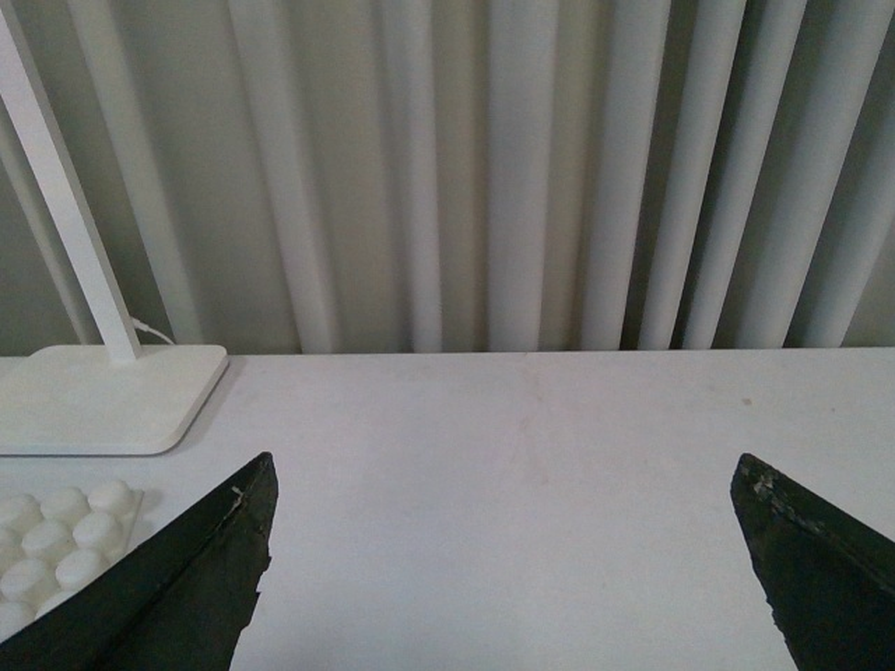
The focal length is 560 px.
### To point my fingers straight at the smooth white slab at (490, 510), up or down in my image? Tell me briefly.
I'd say down.

### In gripper-forward terms, how far away is the smooth white slab at (490, 510) from the tips? Tell me briefly.
21.6 centimetres from the fingertips.

